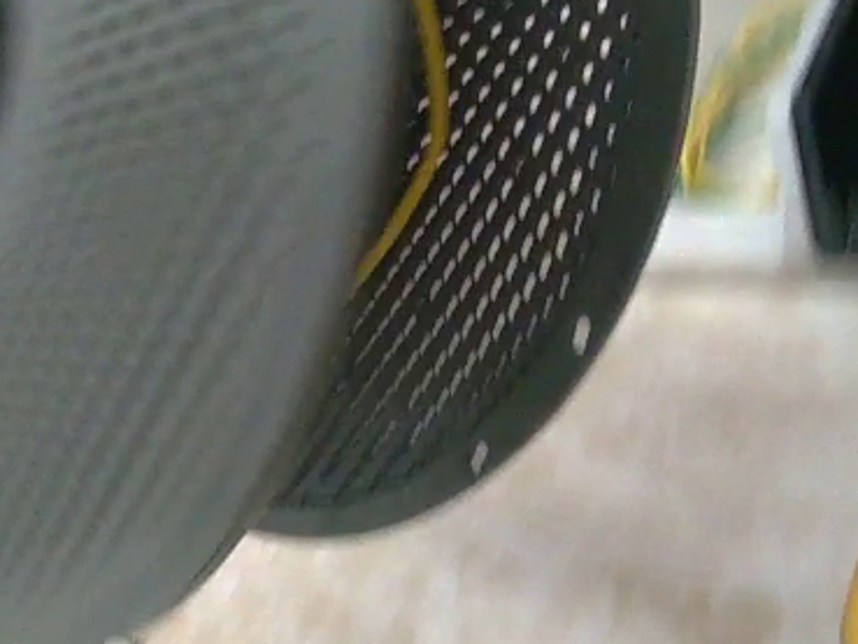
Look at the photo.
Please state the horizontal and vertical adjustment that aligns the gripper's axis with the spool at (115,103). Measure in inches. 1.3 inches left, then 1.6 inches up.
